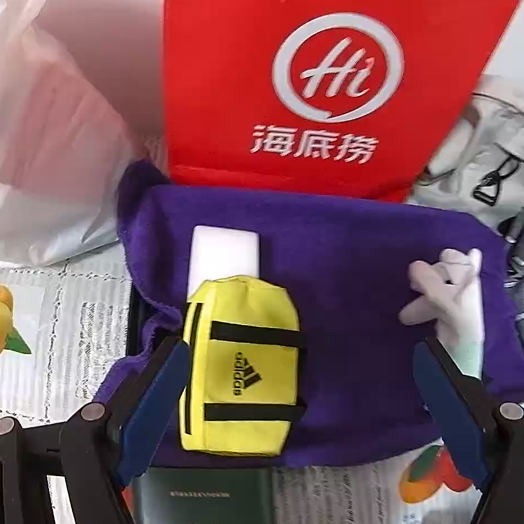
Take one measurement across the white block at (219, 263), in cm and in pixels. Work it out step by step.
Actual size ≈ 5.1 cm
Edge pixels: (189, 262), (259, 266)
Size in pixels = √((259 - 189)² + (266 - 262)²) = 70 px
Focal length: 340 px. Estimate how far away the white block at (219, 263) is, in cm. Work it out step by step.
Depth = focal length · actual size / size in pixels = 340 · 5.1 / 70 = 24.8 cm
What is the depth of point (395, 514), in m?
0.201
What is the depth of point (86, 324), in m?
0.222
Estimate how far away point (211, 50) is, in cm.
17.6
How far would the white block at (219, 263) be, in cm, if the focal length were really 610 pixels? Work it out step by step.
Depth = focal length · actual size / size in pixels = 610 · 5.1 / 70 = 44.4 cm
